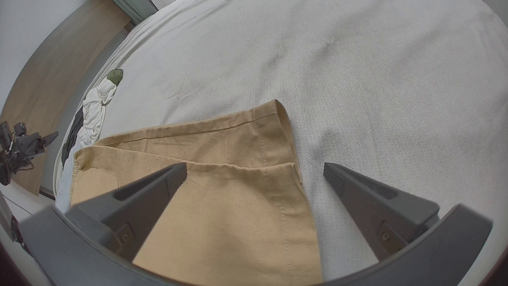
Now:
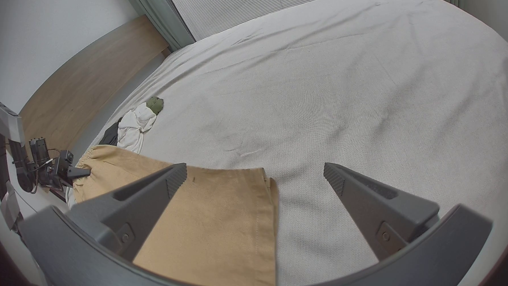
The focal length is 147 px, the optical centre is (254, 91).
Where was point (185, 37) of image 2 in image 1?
[147, 8]
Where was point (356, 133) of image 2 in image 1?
[295, 59]
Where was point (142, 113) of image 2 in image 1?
[102, 85]
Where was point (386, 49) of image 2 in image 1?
out of view
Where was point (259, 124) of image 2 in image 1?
[200, 67]
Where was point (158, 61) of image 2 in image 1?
[122, 37]
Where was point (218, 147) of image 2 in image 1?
[162, 96]
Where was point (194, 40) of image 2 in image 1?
[157, 10]
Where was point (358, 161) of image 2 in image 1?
[295, 86]
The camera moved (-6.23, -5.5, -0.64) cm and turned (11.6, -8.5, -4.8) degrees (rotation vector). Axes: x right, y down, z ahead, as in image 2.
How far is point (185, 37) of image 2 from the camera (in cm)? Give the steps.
Match in image 1: (147, 8)
Lens distortion: too large to triangulate
Depth by eye ≈ 122.4 cm
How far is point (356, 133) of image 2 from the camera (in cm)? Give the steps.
Match in image 1: (295, 59)
Lens distortion: too large to triangulate
Depth by eye ≈ 17.0 cm
